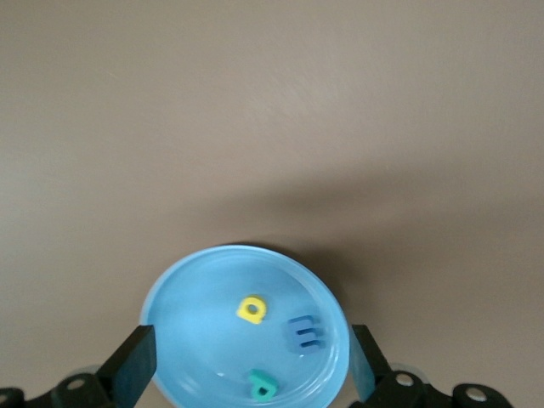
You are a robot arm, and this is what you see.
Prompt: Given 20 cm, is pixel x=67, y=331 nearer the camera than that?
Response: No.

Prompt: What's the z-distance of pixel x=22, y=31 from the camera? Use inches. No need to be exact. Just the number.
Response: 12

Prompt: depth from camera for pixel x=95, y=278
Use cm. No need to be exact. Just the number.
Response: 33

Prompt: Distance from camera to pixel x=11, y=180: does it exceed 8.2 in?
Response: Yes.

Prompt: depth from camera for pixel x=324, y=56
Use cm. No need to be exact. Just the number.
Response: 27

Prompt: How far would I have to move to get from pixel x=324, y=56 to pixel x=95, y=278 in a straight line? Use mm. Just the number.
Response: 306

